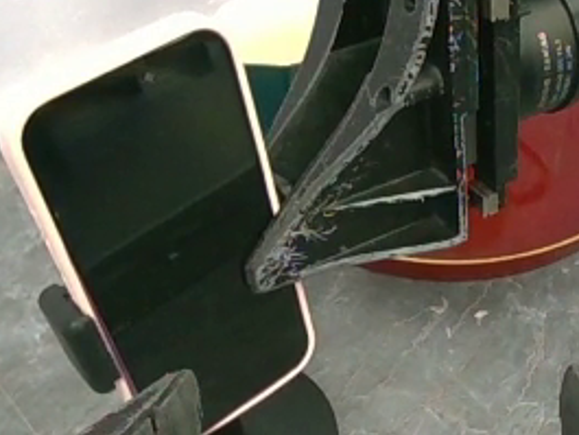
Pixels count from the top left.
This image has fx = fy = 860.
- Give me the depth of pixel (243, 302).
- 313 millimetres
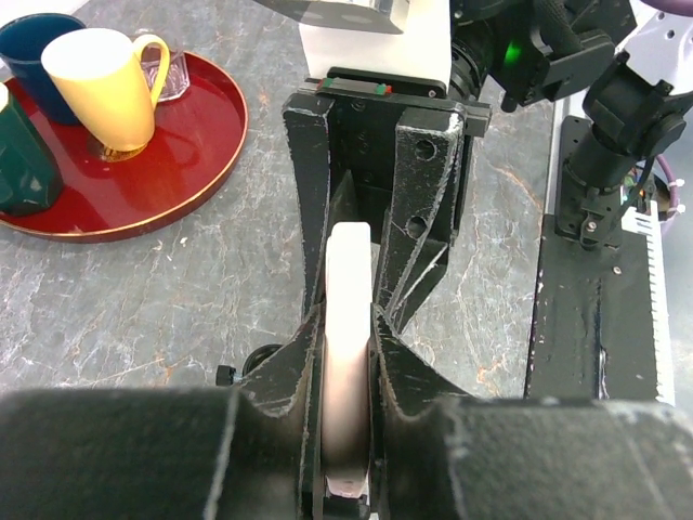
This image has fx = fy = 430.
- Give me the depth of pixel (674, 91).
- 361 millimetres
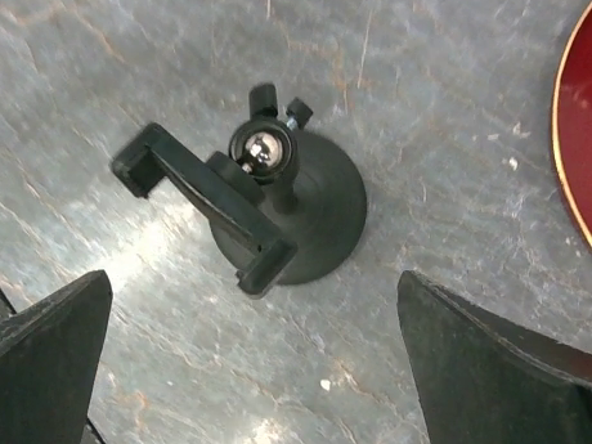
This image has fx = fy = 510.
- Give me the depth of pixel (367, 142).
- 370 millimetres
